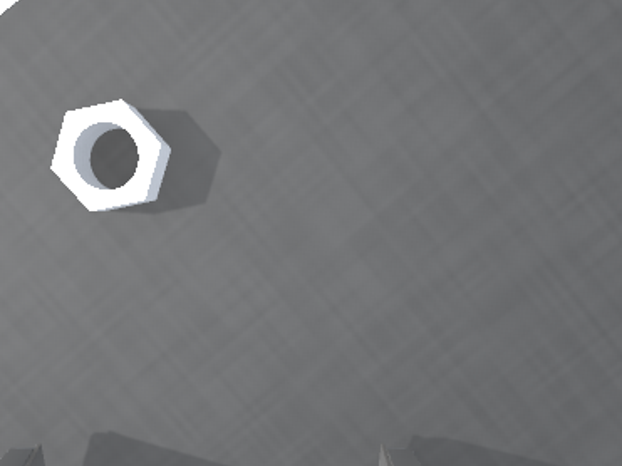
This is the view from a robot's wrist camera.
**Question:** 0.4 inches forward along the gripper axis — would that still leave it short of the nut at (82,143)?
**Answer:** Yes.

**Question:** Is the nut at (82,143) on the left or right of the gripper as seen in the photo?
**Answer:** The lateral correction needed for the nut at (82,143) is to the left.

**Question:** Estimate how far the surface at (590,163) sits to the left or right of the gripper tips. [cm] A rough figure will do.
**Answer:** To line the gripper up with the surface at (590,163), it needs to move 8 centimetres right.

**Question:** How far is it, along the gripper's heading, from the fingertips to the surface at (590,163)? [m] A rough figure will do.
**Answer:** To be level with the surface at (590,163), the gripper must still advance 0.02 metres.

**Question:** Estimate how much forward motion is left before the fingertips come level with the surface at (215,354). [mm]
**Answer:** Along the gripper's pointing direction, the surface at (215,354) lies ahead of the fingertips by 13 millimetres.

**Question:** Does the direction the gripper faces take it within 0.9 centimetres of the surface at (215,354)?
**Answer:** No.

